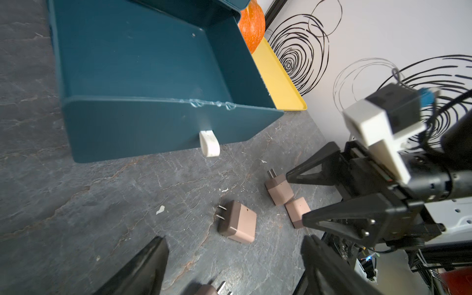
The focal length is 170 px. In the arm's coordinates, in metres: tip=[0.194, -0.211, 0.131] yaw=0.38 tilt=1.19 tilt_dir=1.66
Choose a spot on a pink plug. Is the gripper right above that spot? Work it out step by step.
Pink plug: at (237, 222)
Where the gripper would land: (167, 258)
Offset right in the picture ≈ 0.074 m
Offset up in the picture ≈ 0.039 m
Picture right, in the arm's axes = (cos(yaw), sin(yaw)) = (cos(0.38), sin(0.38)) = (0.929, 0.371)
Picture up, in the arm's axes = (-sin(yaw), cos(yaw)) = (-0.371, 0.929)
Move = offset right * picture right + offset up * picture up = 0.074 * (0.929, 0.371) + 0.039 * (-0.371, 0.929) = (0.054, 0.064) m
Goal = tip + move = (0.194, -0.211) + (0.054, 0.064) = (0.248, -0.147) m
Distance to move = sqrt(0.054^2 + 0.064^2) = 0.084 m
Lined up (within 0.02 m)? 0.084 >= 0.02, so no
